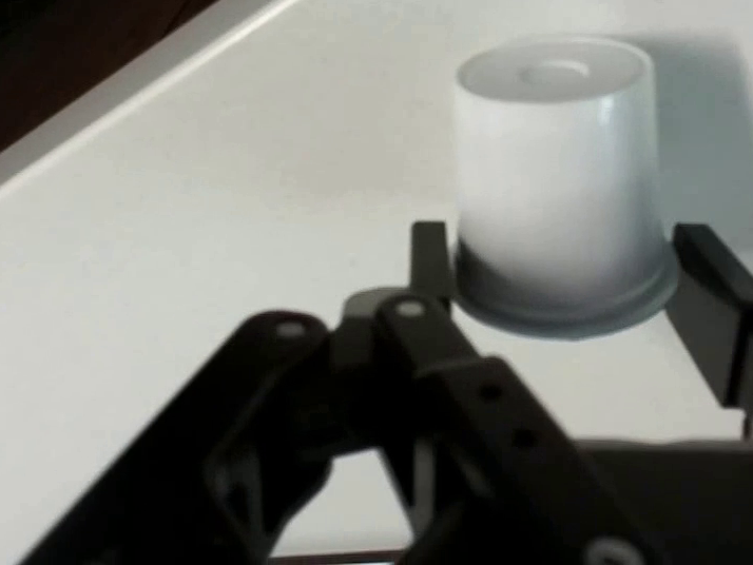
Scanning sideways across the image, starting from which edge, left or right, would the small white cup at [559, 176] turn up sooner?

right

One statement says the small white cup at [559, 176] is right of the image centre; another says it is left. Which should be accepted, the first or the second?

the first

